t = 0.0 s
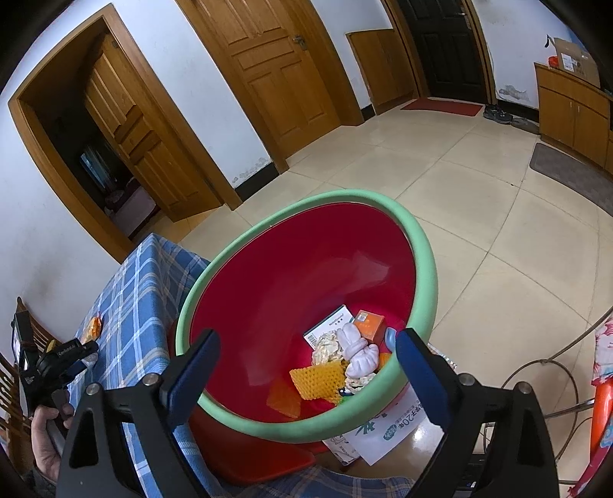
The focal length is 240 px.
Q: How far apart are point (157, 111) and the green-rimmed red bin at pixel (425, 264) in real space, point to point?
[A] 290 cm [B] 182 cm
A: B
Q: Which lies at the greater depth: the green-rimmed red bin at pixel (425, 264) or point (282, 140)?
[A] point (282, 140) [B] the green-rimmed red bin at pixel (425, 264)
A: A
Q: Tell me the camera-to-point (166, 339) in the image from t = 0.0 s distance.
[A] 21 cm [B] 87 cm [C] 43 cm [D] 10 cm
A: A
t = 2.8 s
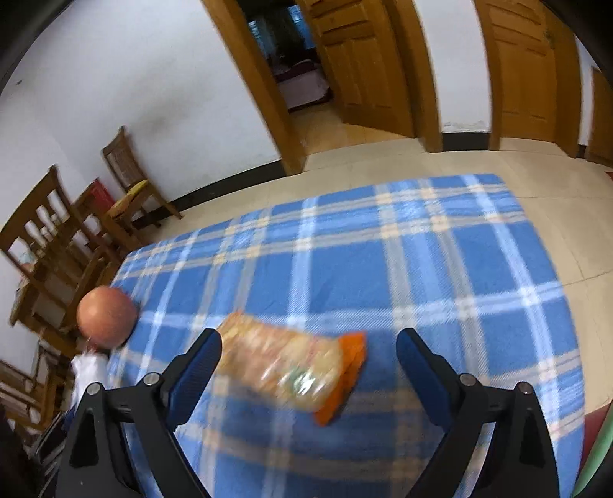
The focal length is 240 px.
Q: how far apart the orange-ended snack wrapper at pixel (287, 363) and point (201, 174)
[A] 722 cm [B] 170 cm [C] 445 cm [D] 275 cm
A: B
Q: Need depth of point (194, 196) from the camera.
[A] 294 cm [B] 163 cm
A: B
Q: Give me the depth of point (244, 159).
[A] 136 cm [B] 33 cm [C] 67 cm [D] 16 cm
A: A
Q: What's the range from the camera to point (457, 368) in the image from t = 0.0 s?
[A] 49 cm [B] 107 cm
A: A
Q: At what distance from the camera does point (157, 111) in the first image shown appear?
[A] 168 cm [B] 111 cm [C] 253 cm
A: B
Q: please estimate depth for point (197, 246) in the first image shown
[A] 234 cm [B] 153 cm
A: B
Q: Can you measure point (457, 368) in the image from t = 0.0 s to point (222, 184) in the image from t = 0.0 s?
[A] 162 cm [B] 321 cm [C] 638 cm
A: A
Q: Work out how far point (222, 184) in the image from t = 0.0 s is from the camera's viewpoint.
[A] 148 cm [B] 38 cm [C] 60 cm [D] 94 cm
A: A
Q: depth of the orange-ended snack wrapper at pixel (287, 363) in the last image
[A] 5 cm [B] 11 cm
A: B
